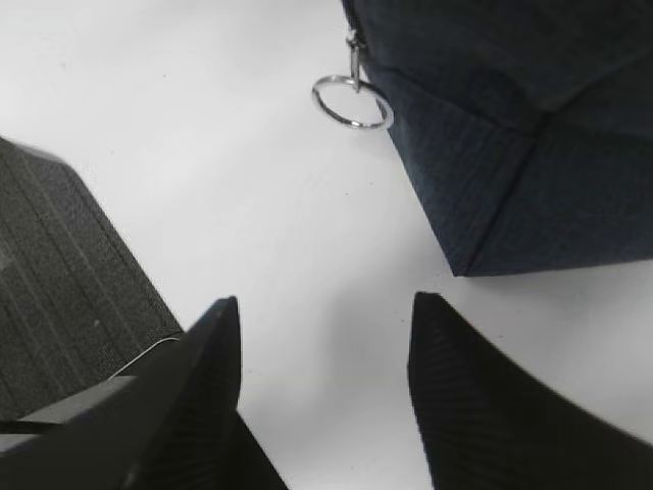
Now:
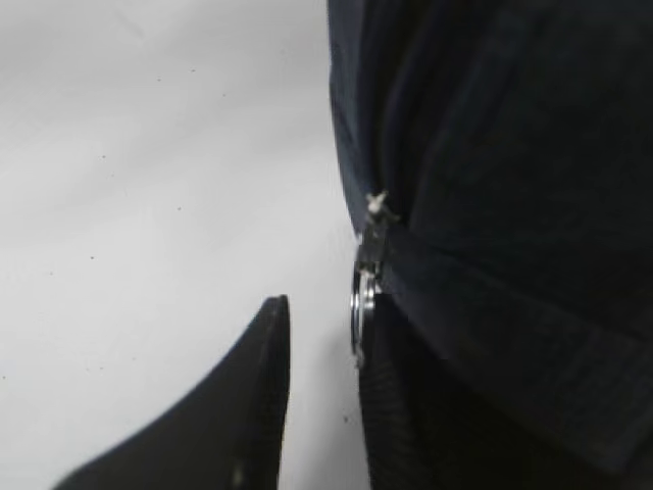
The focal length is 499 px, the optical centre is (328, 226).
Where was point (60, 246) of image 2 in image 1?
[137, 64]
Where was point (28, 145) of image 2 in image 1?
out of view
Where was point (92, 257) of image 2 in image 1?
[162, 75]
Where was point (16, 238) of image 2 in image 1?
[102, 55]
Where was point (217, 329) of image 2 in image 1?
[256, 135]
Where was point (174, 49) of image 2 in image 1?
out of view
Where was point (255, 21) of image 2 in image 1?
out of view
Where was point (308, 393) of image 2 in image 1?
[318, 183]
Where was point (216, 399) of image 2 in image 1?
on the gripper
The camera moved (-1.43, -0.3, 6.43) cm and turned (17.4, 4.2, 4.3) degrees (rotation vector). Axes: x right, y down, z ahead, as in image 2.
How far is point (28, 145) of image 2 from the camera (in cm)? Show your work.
Match in image 1: out of view, so can't triangulate
Depth: about 25.2 cm
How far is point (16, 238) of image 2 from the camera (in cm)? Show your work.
Match in image 1: (102, 55)
Lens distortion: small
With the camera's turn undone = (102, 55) rotated by (-17.4, -4.2, -4.3) degrees = (62, 228)
Disparity in x = 62 - 16 = 46 px
Pixels from centre = 62 - 328 = -266 px
Depth = (focal length * move right - pixels from centre * move ahead) / disparity = (499 * (-1.43) - (-266) * 6.43) / 46 = (-713.57 - (-1710.38)) / 46 = 996.81 / 46 = 21.7 cm
